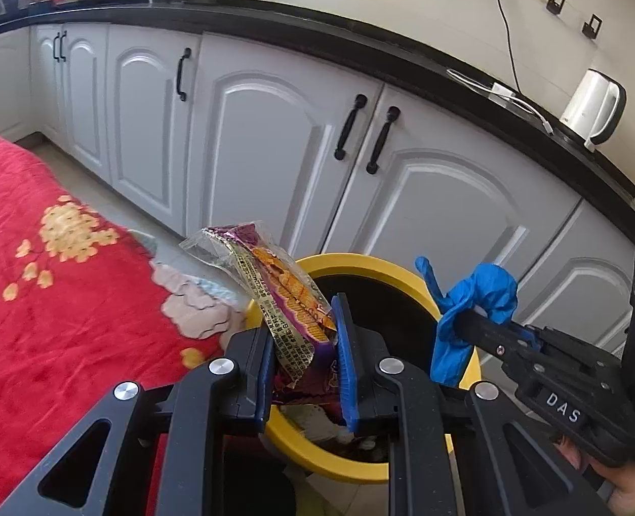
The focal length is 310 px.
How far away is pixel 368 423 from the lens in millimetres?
67

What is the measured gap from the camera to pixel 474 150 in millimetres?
429

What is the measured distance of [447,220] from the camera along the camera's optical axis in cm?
51.8

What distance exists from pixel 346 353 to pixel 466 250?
0.522m

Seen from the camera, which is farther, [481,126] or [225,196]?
[225,196]

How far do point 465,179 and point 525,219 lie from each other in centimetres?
13.4

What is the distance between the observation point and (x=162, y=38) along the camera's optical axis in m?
0.516

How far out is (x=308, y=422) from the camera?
373 millimetres

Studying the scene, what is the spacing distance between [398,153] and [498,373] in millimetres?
605

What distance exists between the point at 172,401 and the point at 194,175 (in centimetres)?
73.9

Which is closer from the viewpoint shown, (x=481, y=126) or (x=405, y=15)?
(x=481, y=126)

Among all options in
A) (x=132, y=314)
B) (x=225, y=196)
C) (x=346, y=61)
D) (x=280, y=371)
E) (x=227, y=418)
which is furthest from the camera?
(x=225, y=196)

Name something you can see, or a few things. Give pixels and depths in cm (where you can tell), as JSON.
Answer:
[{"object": "white kettle", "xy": [594, 107]}, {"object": "crinkly snack wrapper", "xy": [282, 296], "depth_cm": 10.9}, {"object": "long black bench", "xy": [303, 30], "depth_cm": 40.2}, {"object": "cream tiled wall", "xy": [404, 3], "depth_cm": 70.9}, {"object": "red flowered cloth", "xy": [24, 277]}]

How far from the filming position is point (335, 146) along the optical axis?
52.9 centimetres

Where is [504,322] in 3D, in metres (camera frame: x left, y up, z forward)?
(-0.116, -0.042, 0.167)

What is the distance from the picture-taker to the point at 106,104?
27.96 inches

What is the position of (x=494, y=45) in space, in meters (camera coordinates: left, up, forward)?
(-0.558, 0.632, 0.672)

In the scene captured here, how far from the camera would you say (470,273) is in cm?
55.6
